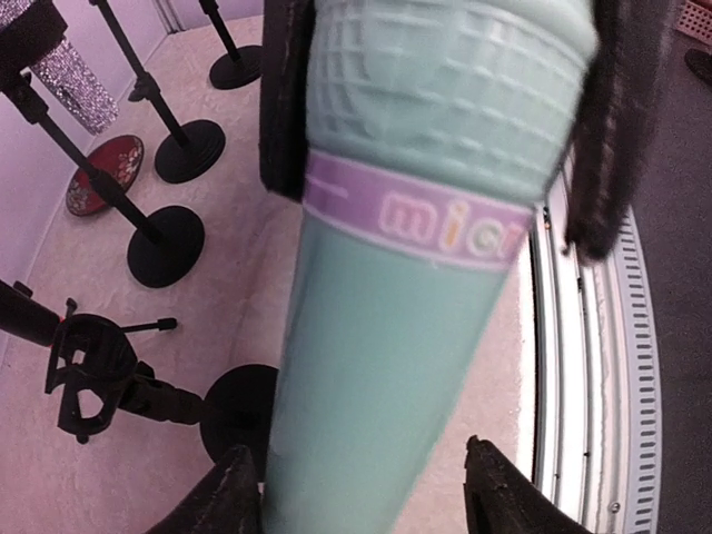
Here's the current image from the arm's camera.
How much distance separates the camera from the spot at pixel (81, 71)? (in centimetres)
23.6 centimetres.
If I'm looking through this camera, how far away is the spot at pixel (83, 219)? (in centimetres)
50.2 centimetres.
Is the separation between the spot at pixel (53, 483) and the camera under 10 centimetres?
No.
Please give distance of the spot at pixel (661, 295) from the spot at pixel (43, 447). (in centimetres)
74.6 centimetres.
Hey, which is nearer the camera, the spot at pixel (248, 413) or the spot at pixel (477, 463)?
The spot at pixel (477, 463).
Need depth of the spot at pixel (43, 447) from the camera. (in centimetres)
34.9 centimetres.
